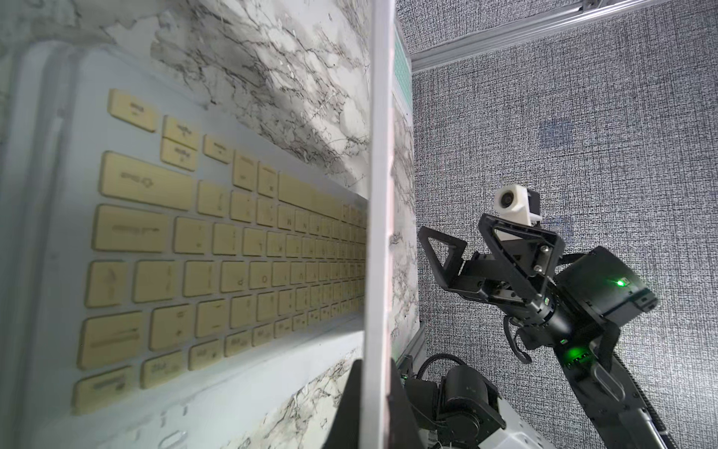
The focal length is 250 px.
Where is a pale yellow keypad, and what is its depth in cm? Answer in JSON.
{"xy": [217, 249], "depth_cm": 11.6}
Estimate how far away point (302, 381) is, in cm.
18.3
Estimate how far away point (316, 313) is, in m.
0.19
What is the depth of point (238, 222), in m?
0.13
